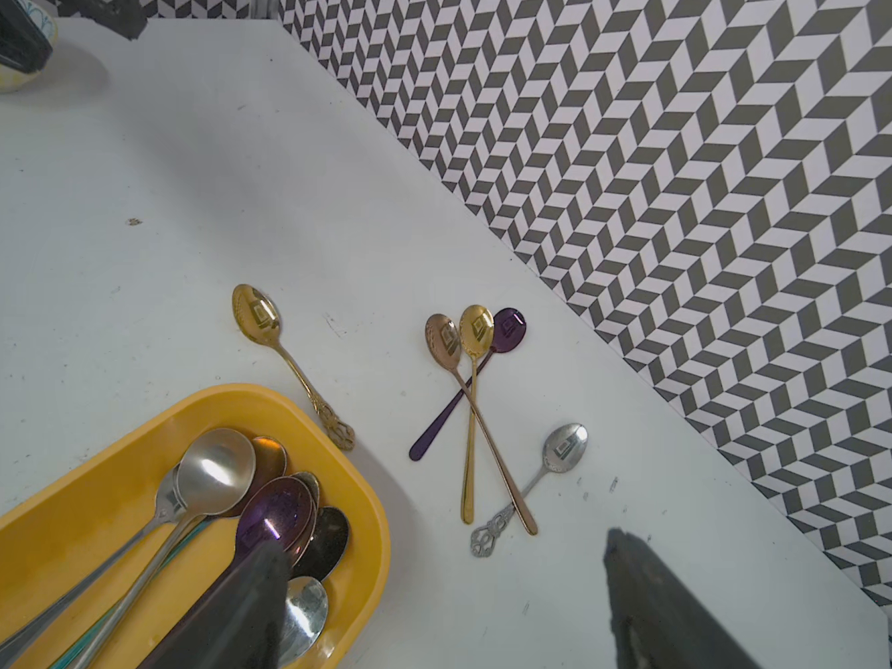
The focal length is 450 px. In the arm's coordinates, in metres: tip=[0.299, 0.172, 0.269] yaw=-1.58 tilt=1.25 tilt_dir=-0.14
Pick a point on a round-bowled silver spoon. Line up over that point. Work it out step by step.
Round-bowled silver spoon: pixel (566, 440)
Going straight down, the gripper lands: below the picture
Gap right in the picture ≈ 0.260 m
Gap up in the picture ≈ 0.190 m
Picture right, in the arm's axes = (cos(yaw), sin(yaw)) = (cos(-1.58), sin(-1.58)) = (-0.009, -1.000)
Picture up, in the arm's axes = (-sin(yaw), cos(yaw)) = (1.000, -0.009)
Move = gap right × picture right + gap up × picture up = 0.260 × (-0.009, -1.000) + 0.190 × (1.000, -0.009) = (0.188, -0.262) m
New position = tip + move = (0.299, 0.172) + (0.188, -0.262) = (0.487, -0.090) m
Distance to move = √(0.188² + (-0.262)²) = 0.322 m
Lined up already (within 0.02 m)? 0.322 ≥ 0.02, so no
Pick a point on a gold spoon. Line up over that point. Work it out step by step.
Gold spoon: pixel (258, 321)
Going straight down, the gripper lands: below the picture
Gap right in the picture ≈ -0.059 m
Gap up in the picture ≈ 0.239 m
Picture right, in the arm's axes = (cos(yaw), sin(yaw)) = (cos(-1.58), sin(-1.58)) = (-0.009, -1.000)
Picture up, in the arm's axes = (-sin(yaw), cos(yaw)) = (1.000, -0.009)
Move = gap right × picture right + gap up × picture up = -0.059 × (-0.009, -1.000) + 0.239 × (1.000, -0.009) = (0.240, 0.057) m
New position = tip + move = (0.299, 0.172) + (0.240, 0.057) = (0.539, 0.229) m
Distance to move = √(0.240² + 0.057²) = 0.247 m
Lined up already (within 0.02 m)? 0.247 ≥ 0.02, so no
